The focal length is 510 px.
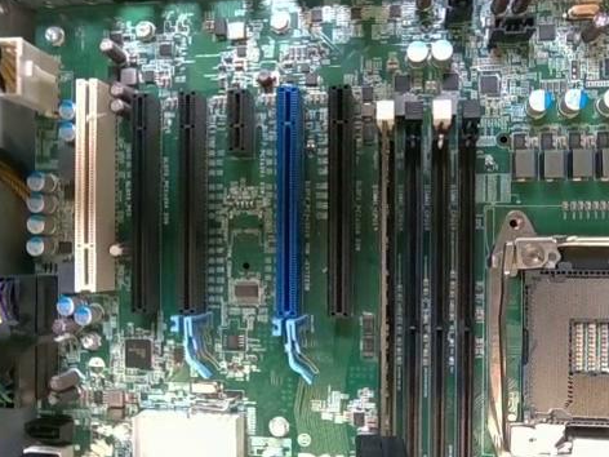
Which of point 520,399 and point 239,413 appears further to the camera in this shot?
point 239,413

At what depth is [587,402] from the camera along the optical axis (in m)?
0.181

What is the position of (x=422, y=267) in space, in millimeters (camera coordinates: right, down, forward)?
(46, 16, 196)

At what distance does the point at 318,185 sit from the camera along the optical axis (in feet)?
0.683

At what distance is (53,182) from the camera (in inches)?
9.01

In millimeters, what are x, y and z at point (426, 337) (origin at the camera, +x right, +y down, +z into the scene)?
(48, 43, 194)

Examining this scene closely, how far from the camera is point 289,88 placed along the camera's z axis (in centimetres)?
20.3

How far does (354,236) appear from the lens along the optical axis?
0.668 ft

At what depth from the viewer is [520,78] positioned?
0.195 m

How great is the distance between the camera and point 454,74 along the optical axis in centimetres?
20.0

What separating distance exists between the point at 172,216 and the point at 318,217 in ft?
0.205

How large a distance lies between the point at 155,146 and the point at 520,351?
0.169m

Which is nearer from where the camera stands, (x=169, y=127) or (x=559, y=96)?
(x=559, y=96)

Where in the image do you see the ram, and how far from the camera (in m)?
(389,279), 0.198 m

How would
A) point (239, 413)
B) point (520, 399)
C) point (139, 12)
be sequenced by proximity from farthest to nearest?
point (139, 12)
point (239, 413)
point (520, 399)

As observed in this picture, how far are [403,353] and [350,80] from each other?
111 millimetres

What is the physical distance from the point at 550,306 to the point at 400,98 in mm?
99

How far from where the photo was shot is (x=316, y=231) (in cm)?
20.7
